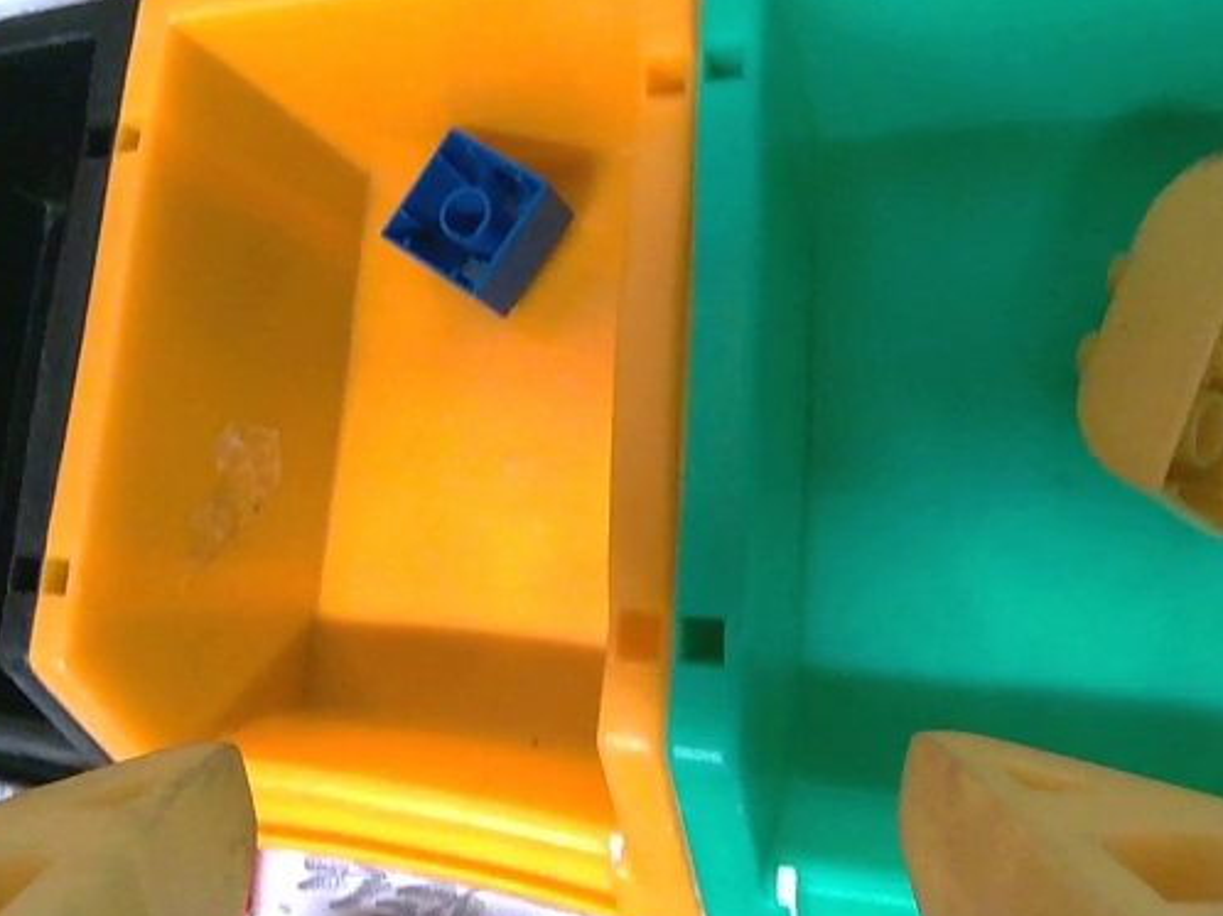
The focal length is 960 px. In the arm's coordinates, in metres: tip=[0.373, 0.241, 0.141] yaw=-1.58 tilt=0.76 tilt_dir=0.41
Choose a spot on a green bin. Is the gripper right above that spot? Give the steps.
Green bin: pixel (927, 568)
Spot straight below the gripper: (688, 741)
Gap right in the picture ≈ 0.032 m
Gap up in the picture ≈ 0.027 m
Picture right, in the arm's axes = (cos(yaw), sin(yaw)) = (cos(-1.58), sin(-1.58)) = (-0.009, -1.000)
Picture up, in the arm's axes = (-sin(yaw), cos(yaw)) = (1.000, -0.009)
Move = gap right × picture right + gap up × picture up = 0.032 × (-0.009, -1.000) + 0.027 × (1.000, -0.009) = (0.027, -0.032) m
Goal = tip + move = (0.373, 0.241) + (0.027, -0.032) = (0.400, 0.209) m
Distance to move = √(0.027² + (-0.032)²) = 0.042 m
Lined up (within 0.02 m)? 0.042 ≥ 0.02, so no
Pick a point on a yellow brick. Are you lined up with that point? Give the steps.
Yellow brick: pixel (1209, 357)
Spot straight below the gripper: (688, 741)
Gap right in the picture ≈ 0.080 m
Gap up in the picture ≈ 0.057 m
Picture right, in the arm's axes = (cos(yaw), sin(yaw)) = (cos(-1.58), sin(-1.58)) = (-0.009, -1.000)
Picture up, in the arm's axes = (-sin(yaw), cos(yaw)) = (1.000, -0.009)
Move = gap right × picture right + gap up × picture up = 0.080 × (-0.009, -1.000) + 0.057 × (1.000, -0.009) = (0.056, -0.081) m
Goal = tip + move = (0.373, 0.241) + (0.056, -0.081) = (0.429, 0.160) m
Distance to move = √(0.056² + (-0.081)²) = 0.098 m
Lined up (within 0.02 m)? 0.098 ≥ 0.02, so no
